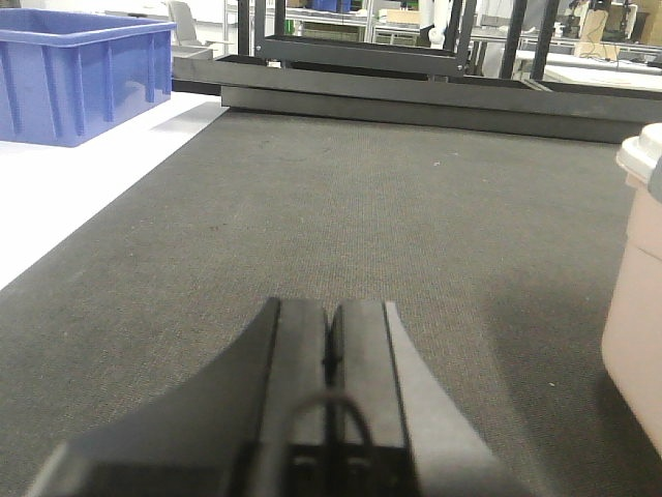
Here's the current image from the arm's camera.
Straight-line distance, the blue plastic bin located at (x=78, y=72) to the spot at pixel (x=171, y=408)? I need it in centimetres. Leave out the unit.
79.1
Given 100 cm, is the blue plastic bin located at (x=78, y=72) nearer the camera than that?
yes
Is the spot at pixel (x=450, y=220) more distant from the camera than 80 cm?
no
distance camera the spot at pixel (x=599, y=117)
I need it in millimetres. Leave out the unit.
936
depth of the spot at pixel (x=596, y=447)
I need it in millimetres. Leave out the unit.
266
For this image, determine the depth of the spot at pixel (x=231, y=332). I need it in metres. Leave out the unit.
0.337
